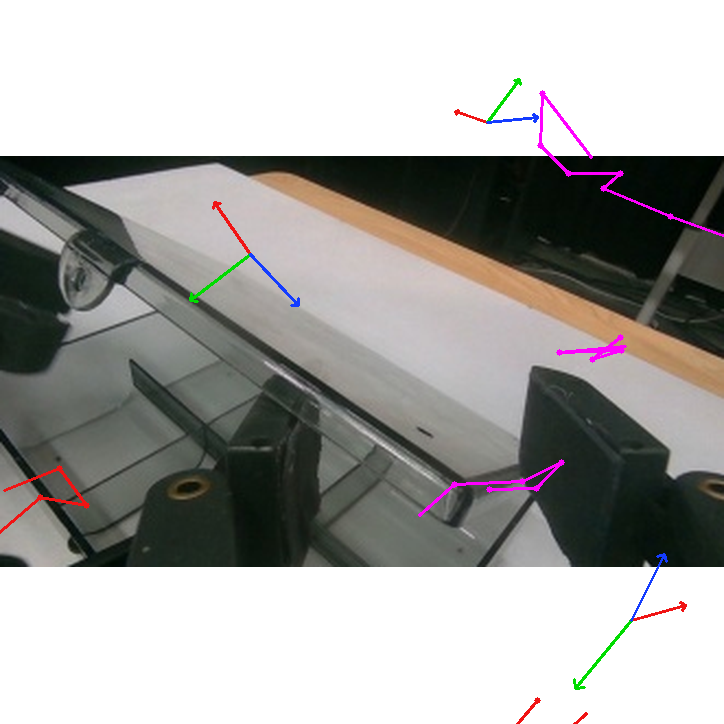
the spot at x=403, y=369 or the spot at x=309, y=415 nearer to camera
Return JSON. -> {"answer": "spot at x=309, y=415"}
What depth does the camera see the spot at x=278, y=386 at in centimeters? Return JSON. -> {"answer_cm": 8.3}
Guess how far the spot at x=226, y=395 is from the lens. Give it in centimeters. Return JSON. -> {"answer_cm": 24.7}
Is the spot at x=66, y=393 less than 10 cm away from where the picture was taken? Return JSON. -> {"answer": false}
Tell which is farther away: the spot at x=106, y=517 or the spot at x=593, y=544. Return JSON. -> {"answer": "spot at x=106, y=517"}
